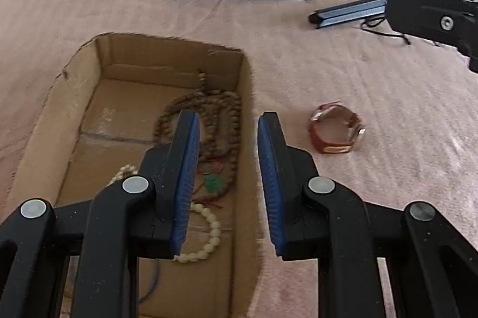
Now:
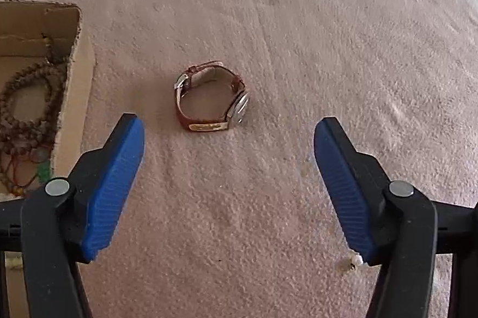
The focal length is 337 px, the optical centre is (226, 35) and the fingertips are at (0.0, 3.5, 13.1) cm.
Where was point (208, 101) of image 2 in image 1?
[332, 131]
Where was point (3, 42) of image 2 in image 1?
[153, 72]
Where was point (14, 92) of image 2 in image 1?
[172, 115]
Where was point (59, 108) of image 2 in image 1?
[226, 131]
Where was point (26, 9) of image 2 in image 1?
[190, 47]
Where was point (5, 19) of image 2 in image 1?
[164, 53]
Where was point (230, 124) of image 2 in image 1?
[351, 148]
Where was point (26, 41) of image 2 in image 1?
[178, 74]
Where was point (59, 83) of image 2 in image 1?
[217, 111]
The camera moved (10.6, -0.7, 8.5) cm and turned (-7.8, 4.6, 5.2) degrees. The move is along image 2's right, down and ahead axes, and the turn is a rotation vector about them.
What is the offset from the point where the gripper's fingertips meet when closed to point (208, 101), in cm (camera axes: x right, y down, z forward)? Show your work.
In image 1: (332, 131)
Lens distortion: too large to triangulate
Estimated depth ~ 27.1 cm
Right of the camera = (x - centre x) * depth / focal length = (208 - 226) * 27.1 / 337 = -1.4 cm
Down from the camera = (y - centre y) * depth / focal length = (101 - 35) * 27.1 / 337 = 5.3 cm
Offset = (right, down, depth) - fingertips = (-1.4, 5.3, 27.1) - (0.0, 3.5, 13.1) = (-1.4, 1.8, 14.0) cm
Between the fingers? no
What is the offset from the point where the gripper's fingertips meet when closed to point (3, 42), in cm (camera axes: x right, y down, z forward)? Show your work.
In image 1: (153, 72)
Lens distortion: too large to triangulate
Estimated depth ~ 26.7 cm
Right of the camera ~ -21.0 cm
Down from the camera ~ 0.7 cm
Offset = (right, down, depth) - fingertips = (-21.0, 0.7, 26.7) - (0.0, 3.5, 13.1) = (-21.0, -2.8, 13.6) cm
Between the fingers? no
